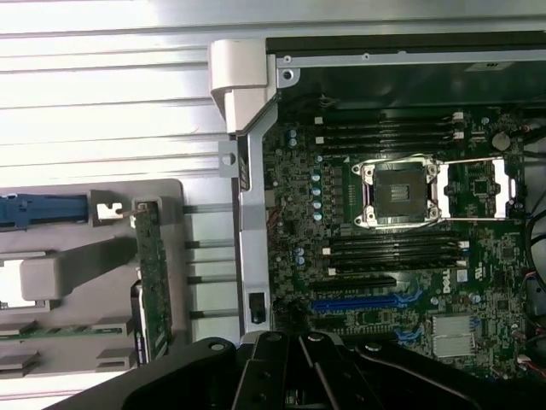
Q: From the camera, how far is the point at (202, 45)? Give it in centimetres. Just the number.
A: 37.1
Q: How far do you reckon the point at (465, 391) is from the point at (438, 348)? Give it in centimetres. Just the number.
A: 33.6
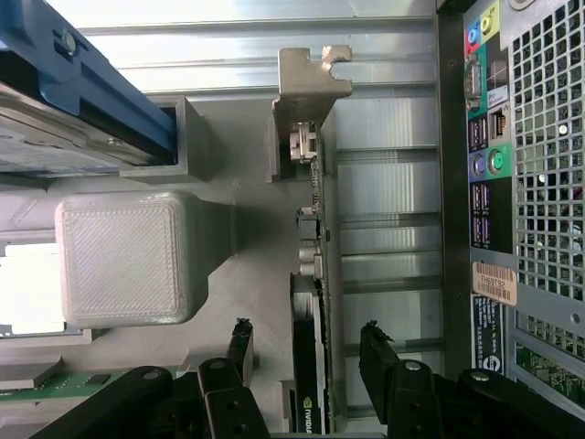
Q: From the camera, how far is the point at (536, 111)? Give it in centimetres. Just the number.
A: 15.1
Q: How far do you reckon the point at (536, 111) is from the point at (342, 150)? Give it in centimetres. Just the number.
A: 10.1
